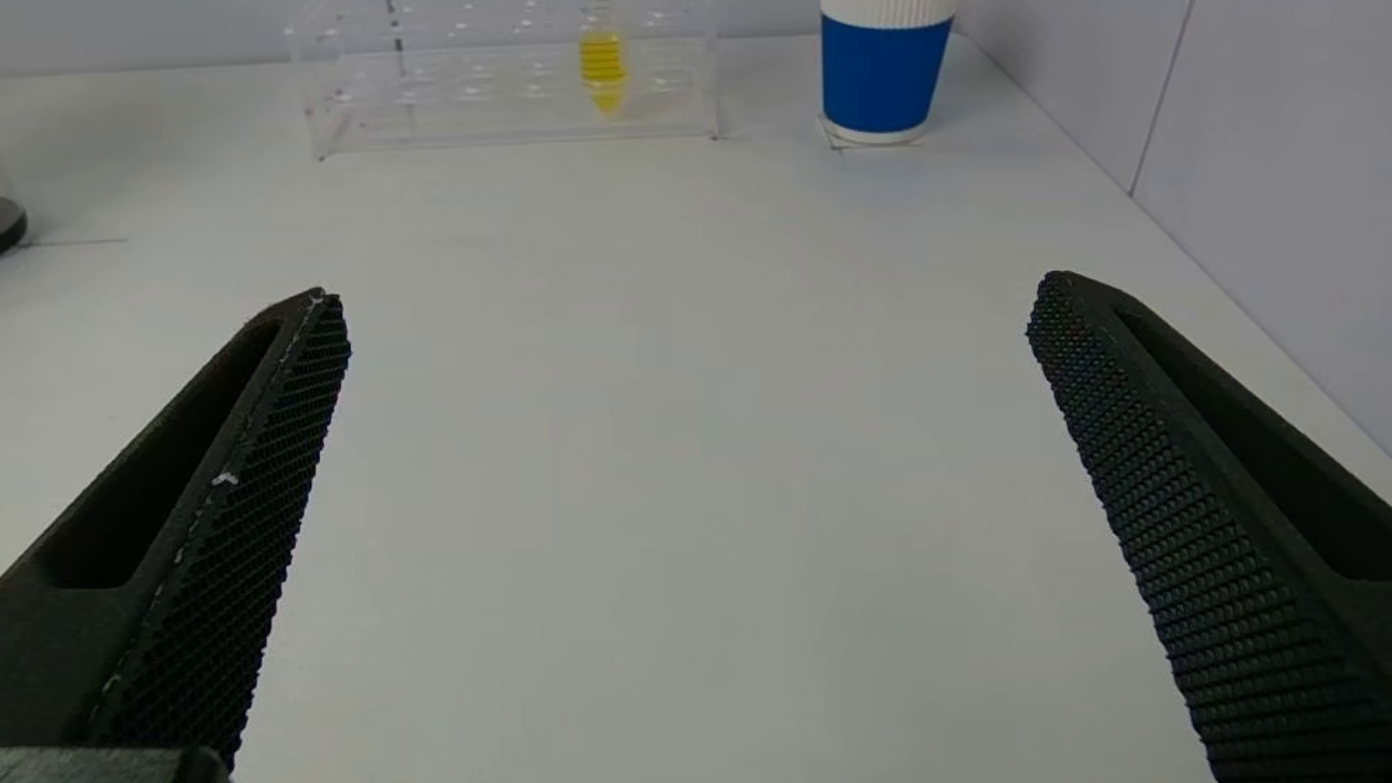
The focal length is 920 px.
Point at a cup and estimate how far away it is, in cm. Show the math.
Position in the image: (888, 0)
Opposite edges: (822, 44), (945, 44)
Apparent size = 945 - 822 = 123 px
True size ~ 6.3 cm
Distance = focal length * true size / apparent size = 920 * 6.3 / 123 = 47.1 cm
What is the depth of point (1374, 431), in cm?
31.3
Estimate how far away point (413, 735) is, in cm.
23.9
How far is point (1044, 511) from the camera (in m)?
0.292
